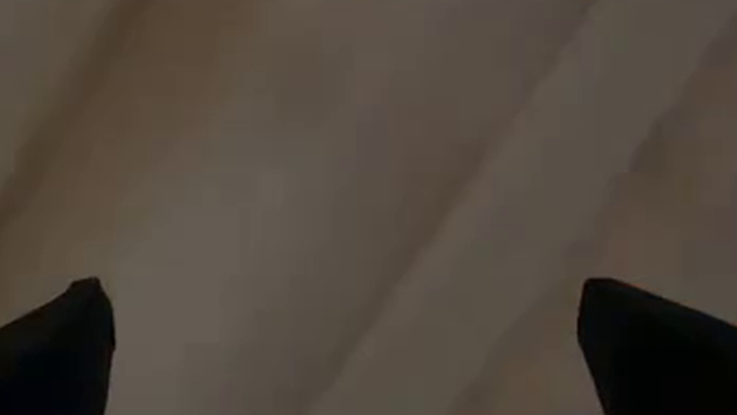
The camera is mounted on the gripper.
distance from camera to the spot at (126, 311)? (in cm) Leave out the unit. 24.5
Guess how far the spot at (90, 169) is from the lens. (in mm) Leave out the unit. 230
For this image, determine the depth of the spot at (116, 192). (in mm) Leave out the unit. 234
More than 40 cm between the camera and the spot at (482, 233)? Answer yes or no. no
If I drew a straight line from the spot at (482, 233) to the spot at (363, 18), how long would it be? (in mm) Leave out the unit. 90
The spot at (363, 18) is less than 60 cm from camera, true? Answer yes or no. yes
